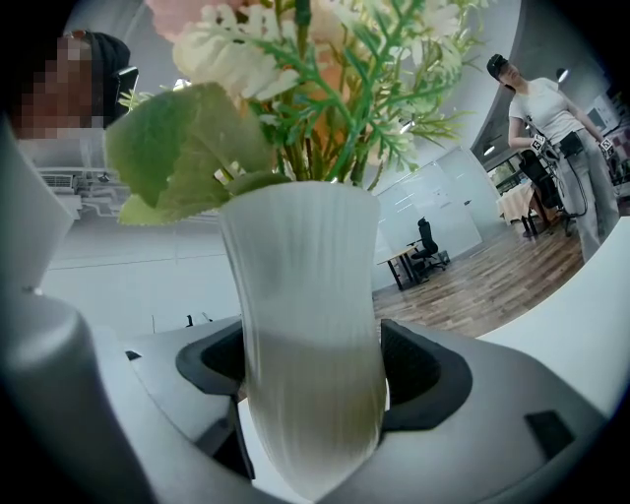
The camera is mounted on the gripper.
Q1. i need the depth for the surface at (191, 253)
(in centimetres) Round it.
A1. 257 cm

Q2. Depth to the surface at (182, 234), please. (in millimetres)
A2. 2526 mm

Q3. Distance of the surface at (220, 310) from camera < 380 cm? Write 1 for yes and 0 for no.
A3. 1

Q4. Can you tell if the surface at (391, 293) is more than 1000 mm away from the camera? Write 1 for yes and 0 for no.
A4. 1

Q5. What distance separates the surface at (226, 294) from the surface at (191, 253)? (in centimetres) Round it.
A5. 116 cm

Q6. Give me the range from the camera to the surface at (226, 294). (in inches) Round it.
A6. 109 in

